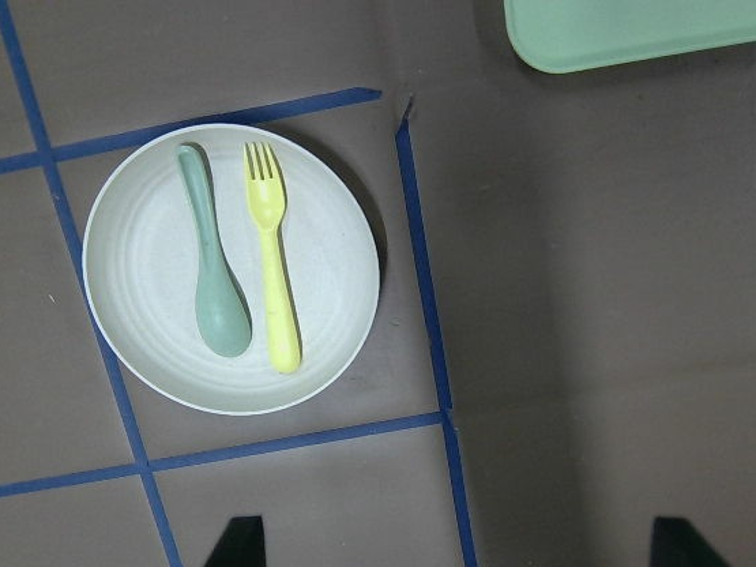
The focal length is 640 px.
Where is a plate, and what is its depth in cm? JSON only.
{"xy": [140, 237], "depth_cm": 44.8}
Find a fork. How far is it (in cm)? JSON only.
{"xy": [266, 187], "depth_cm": 43.3}
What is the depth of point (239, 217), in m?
0.45
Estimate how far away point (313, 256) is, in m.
0.46
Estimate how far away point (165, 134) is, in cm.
40.8
